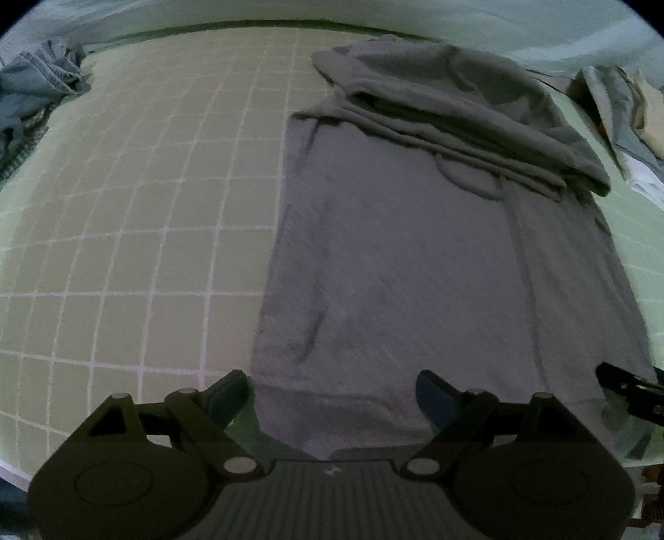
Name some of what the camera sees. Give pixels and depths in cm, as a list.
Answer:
- grey hoodie (436,270): 17.0 cm

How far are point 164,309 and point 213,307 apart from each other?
2.8 centimetres

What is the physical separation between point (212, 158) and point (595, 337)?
305mm

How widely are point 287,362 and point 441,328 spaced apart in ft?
0.269

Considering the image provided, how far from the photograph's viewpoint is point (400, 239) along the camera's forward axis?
17.5cm

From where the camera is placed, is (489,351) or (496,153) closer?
(489,351)

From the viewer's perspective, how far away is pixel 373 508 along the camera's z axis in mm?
48

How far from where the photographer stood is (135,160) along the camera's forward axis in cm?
18.2

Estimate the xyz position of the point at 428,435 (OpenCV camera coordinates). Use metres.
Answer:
(0.047, 0.065, 0.135)

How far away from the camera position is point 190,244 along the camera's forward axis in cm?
16.1

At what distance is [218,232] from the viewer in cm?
16.6

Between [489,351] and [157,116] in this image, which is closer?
[489,351]

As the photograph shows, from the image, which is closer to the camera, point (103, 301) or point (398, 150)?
point (103, 301)

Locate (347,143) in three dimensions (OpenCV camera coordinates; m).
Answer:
(0.012, -0.113, 0.203)

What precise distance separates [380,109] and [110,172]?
8.74 inches

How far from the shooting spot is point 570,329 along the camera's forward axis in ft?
0.534

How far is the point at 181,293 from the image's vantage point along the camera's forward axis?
0.150m

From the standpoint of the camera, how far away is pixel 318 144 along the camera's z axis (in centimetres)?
19.9
